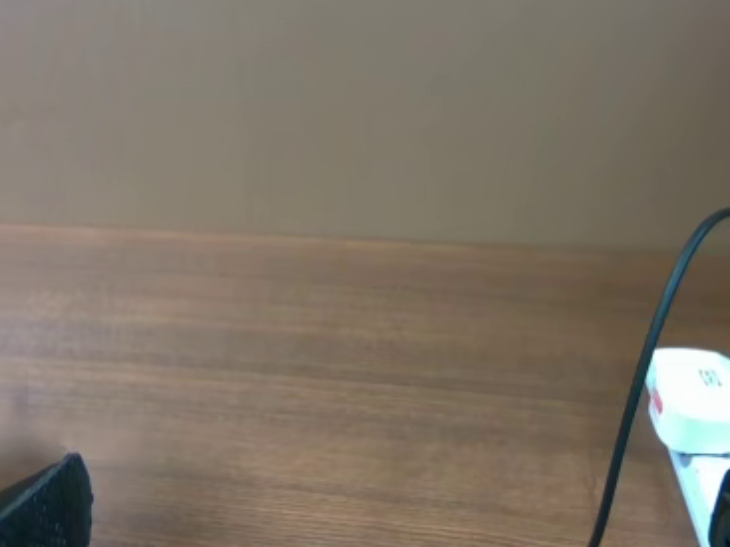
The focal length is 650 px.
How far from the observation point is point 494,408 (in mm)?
406

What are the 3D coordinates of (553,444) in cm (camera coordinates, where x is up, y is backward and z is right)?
(-10.0, -37.4, 11.1)

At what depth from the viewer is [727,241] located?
60.1 cm

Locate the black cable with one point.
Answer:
[619,452]

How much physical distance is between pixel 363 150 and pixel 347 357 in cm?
23.0

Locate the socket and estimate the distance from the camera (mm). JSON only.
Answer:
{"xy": [729, 402], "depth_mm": 315}

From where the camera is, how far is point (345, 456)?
37.2 cm

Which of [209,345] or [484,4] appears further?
[484,4]

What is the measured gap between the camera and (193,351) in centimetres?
47.4

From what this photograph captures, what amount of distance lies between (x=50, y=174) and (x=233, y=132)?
204 millimetres

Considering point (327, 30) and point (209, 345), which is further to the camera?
point (327, 30)

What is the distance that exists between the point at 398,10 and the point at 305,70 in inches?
3.92

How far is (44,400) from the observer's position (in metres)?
0.429

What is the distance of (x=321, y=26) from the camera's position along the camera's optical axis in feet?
1.851

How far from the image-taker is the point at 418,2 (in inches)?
21.33

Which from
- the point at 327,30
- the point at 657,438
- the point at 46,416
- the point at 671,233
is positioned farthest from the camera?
the point at 671,233

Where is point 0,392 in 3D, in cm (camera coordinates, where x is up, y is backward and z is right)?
(-7.8, -43.7, -23.8)

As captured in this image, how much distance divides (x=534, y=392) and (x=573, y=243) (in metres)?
0.248

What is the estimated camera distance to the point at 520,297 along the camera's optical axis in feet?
1.751
